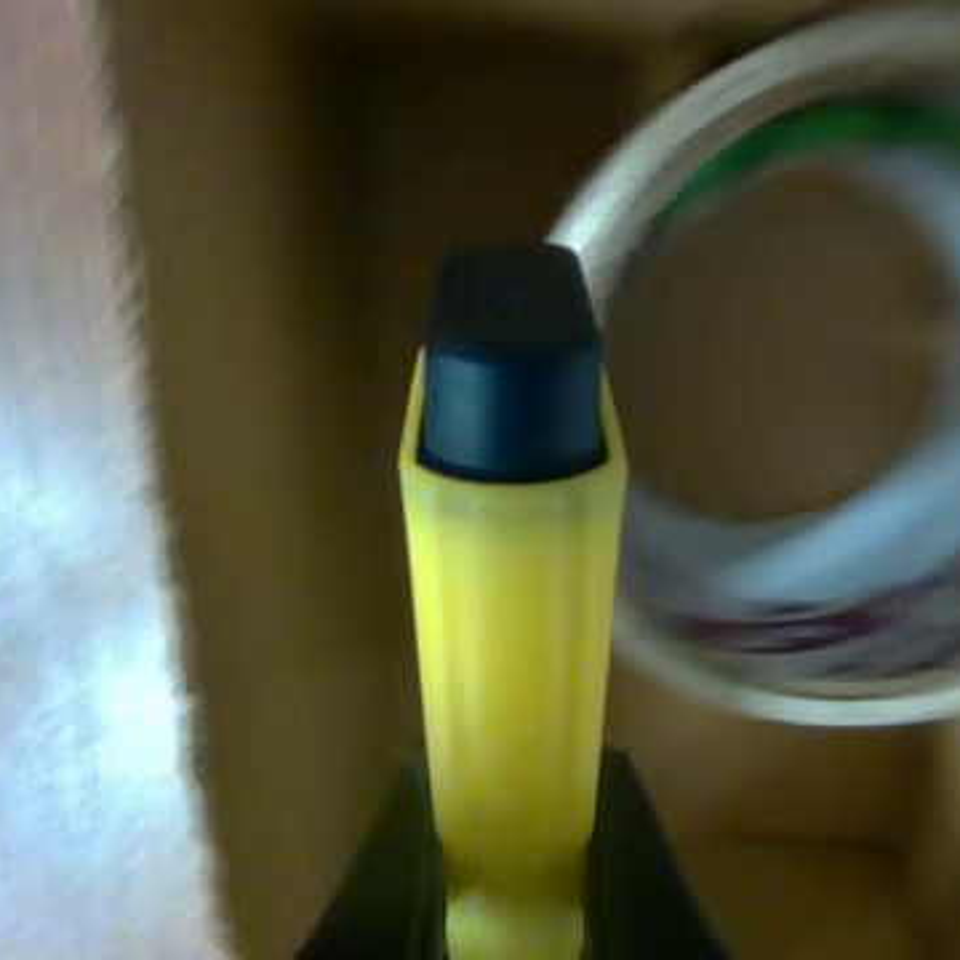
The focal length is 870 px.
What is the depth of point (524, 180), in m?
0.168
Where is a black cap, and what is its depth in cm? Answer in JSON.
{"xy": [513, 425], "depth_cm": 5.7}
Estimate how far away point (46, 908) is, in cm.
24.9
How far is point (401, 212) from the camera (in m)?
0.171
